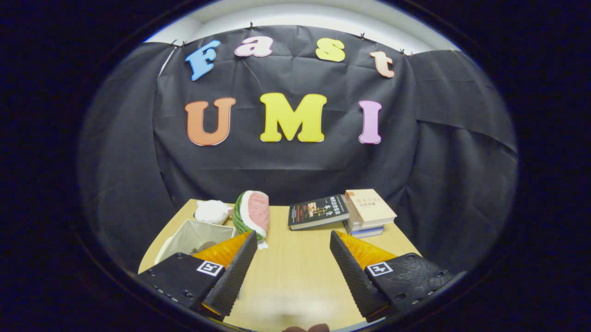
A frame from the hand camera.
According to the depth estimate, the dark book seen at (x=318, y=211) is 62 cm from the camera.
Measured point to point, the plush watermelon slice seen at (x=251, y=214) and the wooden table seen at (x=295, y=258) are 25 cm apart.
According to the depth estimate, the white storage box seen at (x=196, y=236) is 39 cm from the camera.
